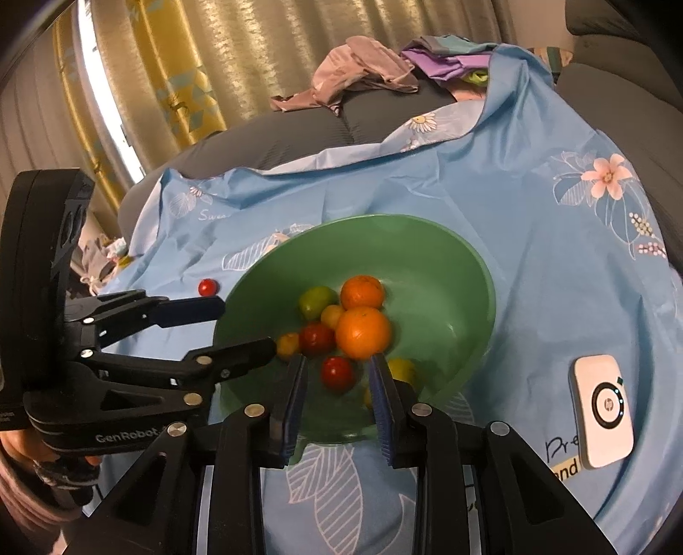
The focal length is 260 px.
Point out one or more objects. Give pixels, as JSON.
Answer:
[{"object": "curtain", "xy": [179, 64]}]

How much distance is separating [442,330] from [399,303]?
51 millimetres

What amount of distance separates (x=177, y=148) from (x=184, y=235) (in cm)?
69.4

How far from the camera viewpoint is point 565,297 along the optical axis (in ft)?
0.665

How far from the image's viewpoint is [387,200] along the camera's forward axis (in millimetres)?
386

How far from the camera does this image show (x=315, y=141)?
0.534 metres

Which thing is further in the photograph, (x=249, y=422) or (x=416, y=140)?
(x=416, y=140)

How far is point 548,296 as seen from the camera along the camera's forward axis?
210 millimetres

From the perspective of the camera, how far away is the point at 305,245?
256 millimetres

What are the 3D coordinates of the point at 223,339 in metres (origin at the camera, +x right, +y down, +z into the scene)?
(-0.091, 0.036, 0.188)

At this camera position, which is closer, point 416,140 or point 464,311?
point 464,311

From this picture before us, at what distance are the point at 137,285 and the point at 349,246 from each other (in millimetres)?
492

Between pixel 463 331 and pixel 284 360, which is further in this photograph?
pixel 284 360

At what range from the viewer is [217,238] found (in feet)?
1.621

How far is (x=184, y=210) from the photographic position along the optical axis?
0.571 m

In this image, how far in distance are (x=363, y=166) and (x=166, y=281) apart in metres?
0.458

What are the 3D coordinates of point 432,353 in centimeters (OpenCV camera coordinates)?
(7.4, 4.8, 19.8)

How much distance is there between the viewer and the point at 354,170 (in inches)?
21.03
